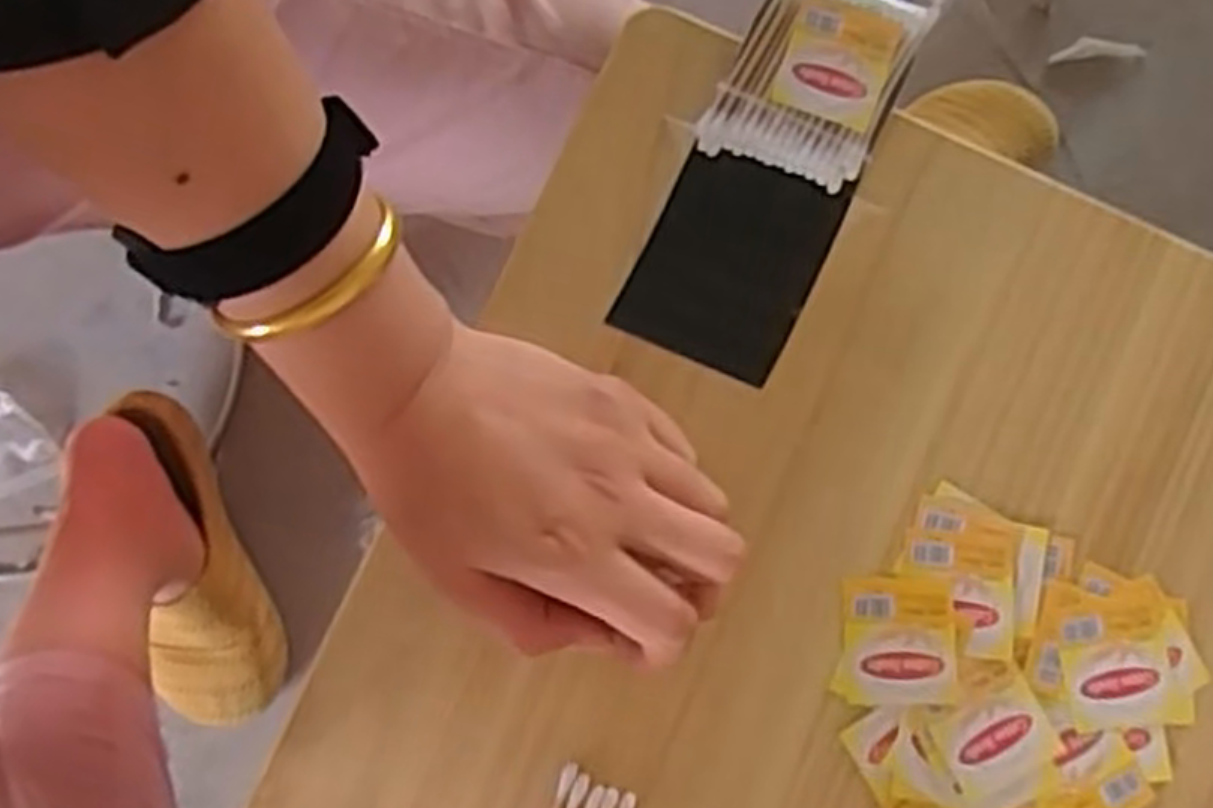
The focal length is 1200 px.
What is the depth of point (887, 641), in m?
0.422
